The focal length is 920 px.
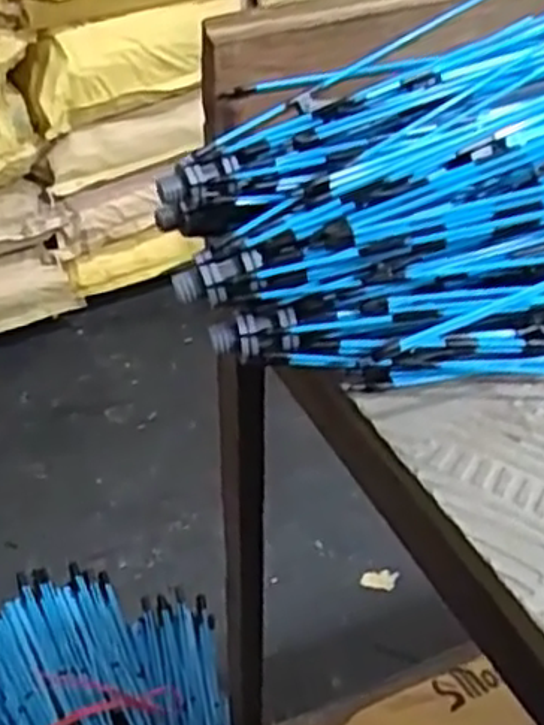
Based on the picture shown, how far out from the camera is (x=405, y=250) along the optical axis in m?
0.395

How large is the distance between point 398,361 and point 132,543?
0.913 m

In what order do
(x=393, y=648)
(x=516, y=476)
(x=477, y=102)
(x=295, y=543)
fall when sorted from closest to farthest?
(x=516, y=476) < (x=477, y=102) < (x=393, y=648) < (x=295, y=543)

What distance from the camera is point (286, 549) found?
4.225ft

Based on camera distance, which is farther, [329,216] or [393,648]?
[393,648]

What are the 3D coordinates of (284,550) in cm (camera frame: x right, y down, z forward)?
(1.6, 26.2, 129.0)

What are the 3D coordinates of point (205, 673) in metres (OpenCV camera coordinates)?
(-0.070, 0.320, 0.950)

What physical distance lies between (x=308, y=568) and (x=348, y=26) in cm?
86.7

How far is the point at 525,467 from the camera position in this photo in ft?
1.251

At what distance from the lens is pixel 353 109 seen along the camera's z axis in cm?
43.5

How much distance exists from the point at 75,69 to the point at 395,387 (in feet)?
3.677

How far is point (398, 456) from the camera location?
0.383 metres

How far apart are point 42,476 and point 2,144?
518 mm

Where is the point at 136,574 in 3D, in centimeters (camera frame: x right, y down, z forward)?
(-18.5, 28.8, 124.0)

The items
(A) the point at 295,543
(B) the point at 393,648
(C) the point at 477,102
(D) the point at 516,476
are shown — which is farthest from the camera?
(A) the point at 295,543

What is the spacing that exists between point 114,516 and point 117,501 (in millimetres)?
39

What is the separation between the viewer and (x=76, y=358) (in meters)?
1.550

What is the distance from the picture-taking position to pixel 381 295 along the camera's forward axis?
40.0cm

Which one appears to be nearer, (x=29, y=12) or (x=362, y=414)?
(x=362, y=414)

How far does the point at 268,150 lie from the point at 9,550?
963mm

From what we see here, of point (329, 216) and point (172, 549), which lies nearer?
point (329, 216)

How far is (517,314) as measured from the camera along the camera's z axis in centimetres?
42.5

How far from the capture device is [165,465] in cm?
135.4
